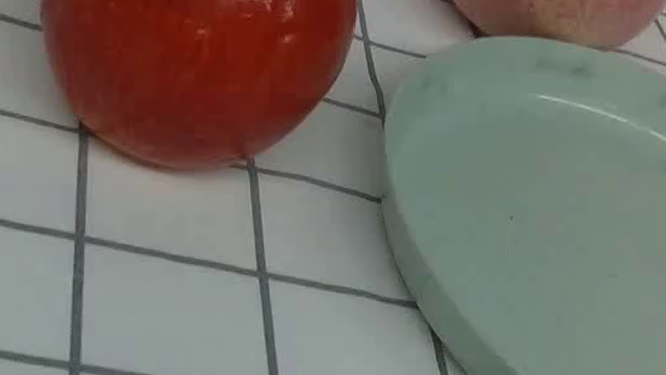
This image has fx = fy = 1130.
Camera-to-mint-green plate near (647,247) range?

approximately 36.1cm

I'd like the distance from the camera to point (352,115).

approximately 34.8cm

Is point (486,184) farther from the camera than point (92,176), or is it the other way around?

point (486,184)

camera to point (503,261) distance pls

approximately 32.3cm

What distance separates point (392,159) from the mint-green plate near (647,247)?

approximately 9.8cm

